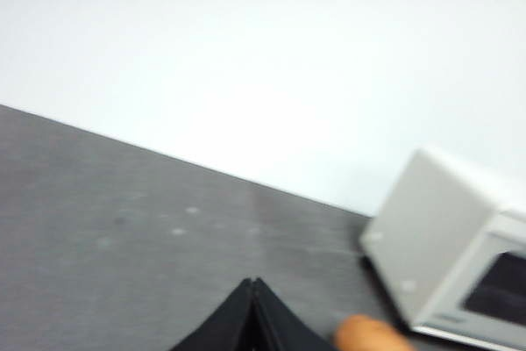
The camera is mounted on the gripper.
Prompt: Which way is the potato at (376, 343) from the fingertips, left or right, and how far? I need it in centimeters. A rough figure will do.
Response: For the fingers to line up with the potato at (376, 343), the hand should shift 12 centimeters right.

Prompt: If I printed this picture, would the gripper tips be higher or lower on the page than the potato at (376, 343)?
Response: The gripper tips are higher in the picture.

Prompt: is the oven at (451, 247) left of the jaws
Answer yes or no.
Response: No.

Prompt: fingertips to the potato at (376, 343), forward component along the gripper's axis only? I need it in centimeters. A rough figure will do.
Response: The along-axis distance from the fingertips to the potato at (376, 343) works out to 22 centimeters.

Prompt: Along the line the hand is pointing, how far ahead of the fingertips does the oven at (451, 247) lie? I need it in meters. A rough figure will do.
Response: The forward distance from the fingertips along the gripper's pointing direction to the oven at (451, 247) is 0.31 meters.

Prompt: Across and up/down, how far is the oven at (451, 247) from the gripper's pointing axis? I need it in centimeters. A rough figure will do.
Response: In the end effector's frame, pointing the fingers straight at the oven at (451, 247) calls for a shift of 23 centimeters right and 13 centimeters down.

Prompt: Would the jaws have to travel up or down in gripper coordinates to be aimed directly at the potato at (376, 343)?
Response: To aim directly at the potato at (376, 343), the end effector must shift, in its own frame, down.

